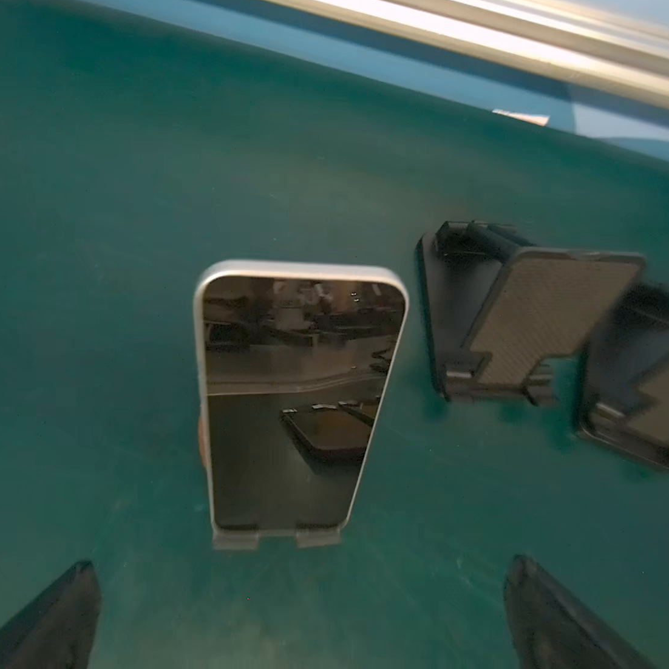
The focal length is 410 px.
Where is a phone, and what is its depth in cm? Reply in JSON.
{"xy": [298, 328], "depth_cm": 12.6}
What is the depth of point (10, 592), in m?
0.204
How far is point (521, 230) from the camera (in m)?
0.301
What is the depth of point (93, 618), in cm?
8.8
